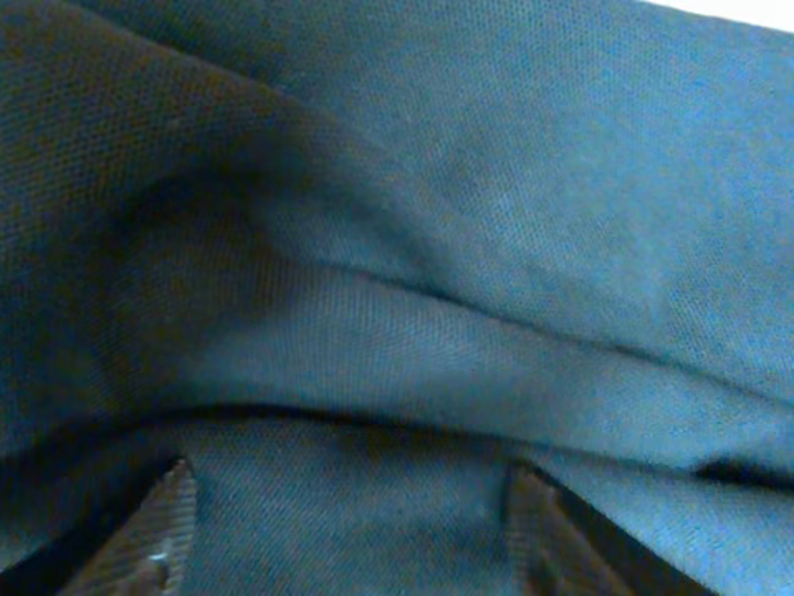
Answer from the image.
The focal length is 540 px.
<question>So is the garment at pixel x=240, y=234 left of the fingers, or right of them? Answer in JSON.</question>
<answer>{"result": "left"}</answer>
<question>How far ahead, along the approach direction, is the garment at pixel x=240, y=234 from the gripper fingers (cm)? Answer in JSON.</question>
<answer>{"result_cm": 2.4}</answer>
